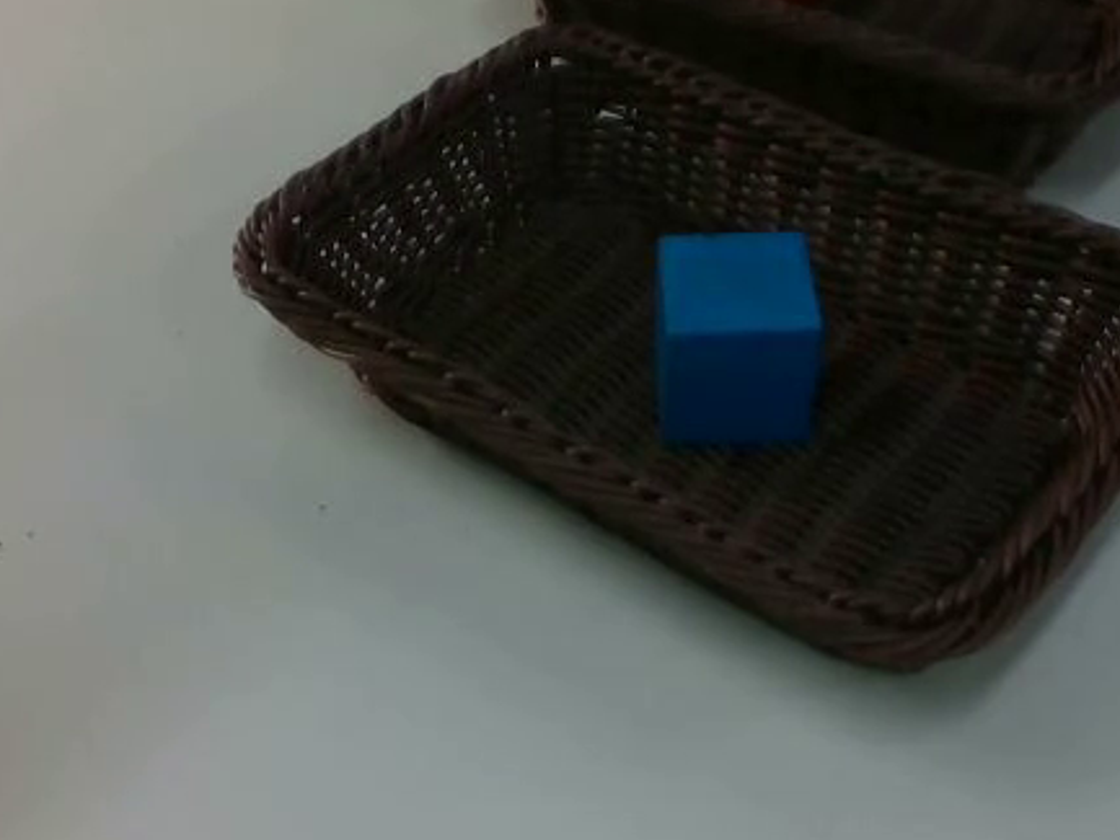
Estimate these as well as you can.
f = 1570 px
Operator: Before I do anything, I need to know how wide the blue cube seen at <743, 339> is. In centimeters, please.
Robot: Approximately 5.1 cm.
